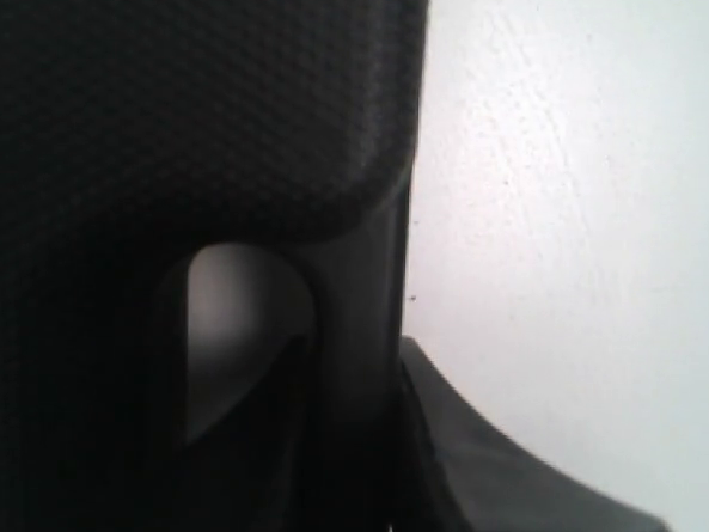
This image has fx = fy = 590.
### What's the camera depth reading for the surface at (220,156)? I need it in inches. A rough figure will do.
In this image, the depth of the surface at (220,156) is roughly 3 inches.

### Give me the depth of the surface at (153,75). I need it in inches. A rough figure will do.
The estimated depth of the surface at (153,75) from the camera is 3 inches.

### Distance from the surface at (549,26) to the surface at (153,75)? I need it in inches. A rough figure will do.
From the surface at (153,75) to the surface at (549,26) it is 3 inches.

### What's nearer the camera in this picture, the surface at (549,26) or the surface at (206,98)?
Of the surface at (549,26) and the surface at (206,98), the one in front from the camera's view is the surface at (206,98).

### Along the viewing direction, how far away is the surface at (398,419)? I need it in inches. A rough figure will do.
From the viewpoint of this photo, the surface at (398,419) is 3 inches away.

